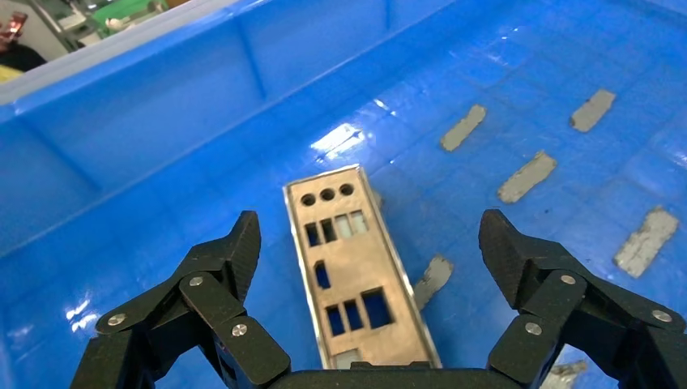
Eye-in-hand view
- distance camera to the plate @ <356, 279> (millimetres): 192
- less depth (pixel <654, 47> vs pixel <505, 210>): pixel <505, 210>
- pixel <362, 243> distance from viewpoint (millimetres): 204
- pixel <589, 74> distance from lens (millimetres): 286
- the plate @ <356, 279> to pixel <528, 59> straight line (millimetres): 249
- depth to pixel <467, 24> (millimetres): 326
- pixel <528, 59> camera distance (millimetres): 301
